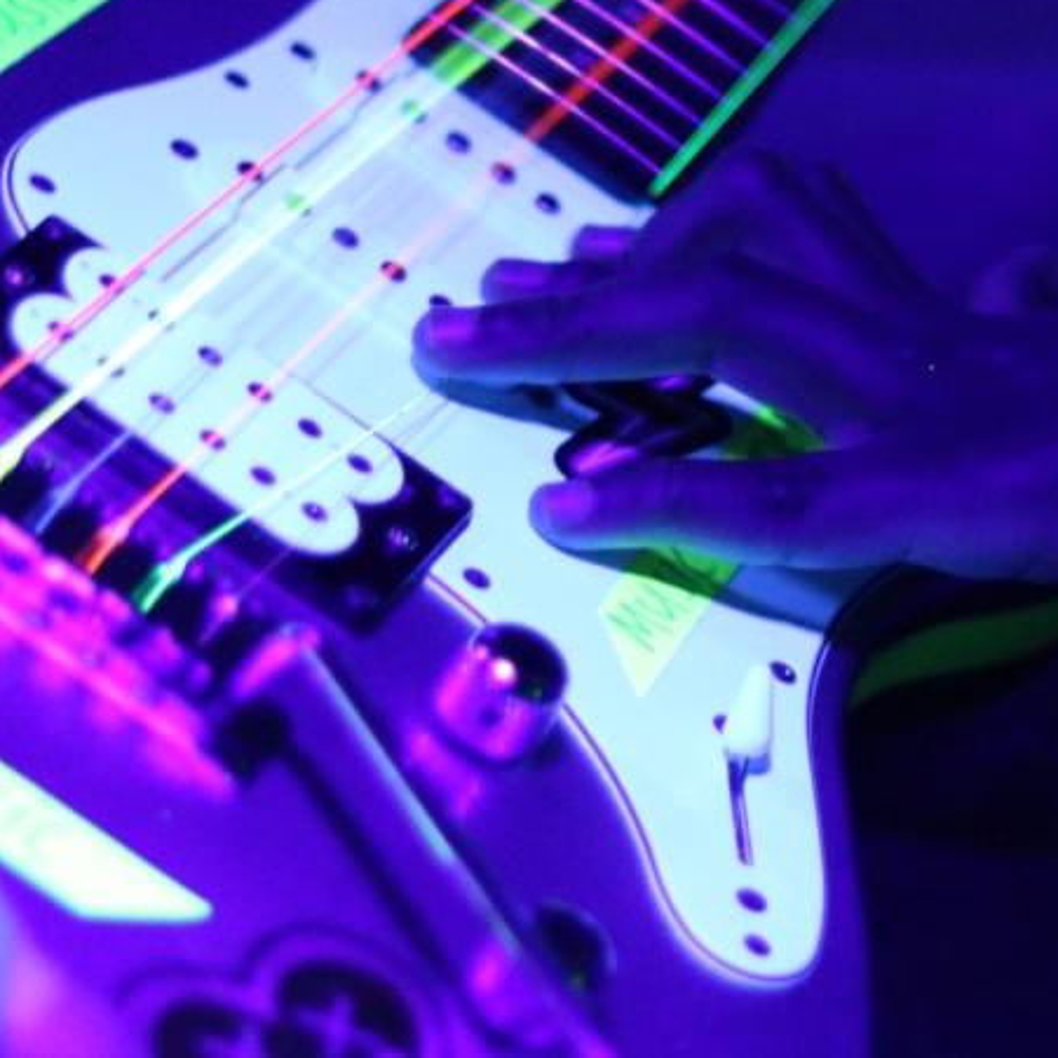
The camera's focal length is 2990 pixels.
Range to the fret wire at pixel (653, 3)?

603 millimetres

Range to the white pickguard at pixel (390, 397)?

517 millimetres

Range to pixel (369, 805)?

463 millimetres

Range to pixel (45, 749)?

452 millimetres

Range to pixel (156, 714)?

461 millimetres

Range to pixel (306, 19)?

576 millimetres

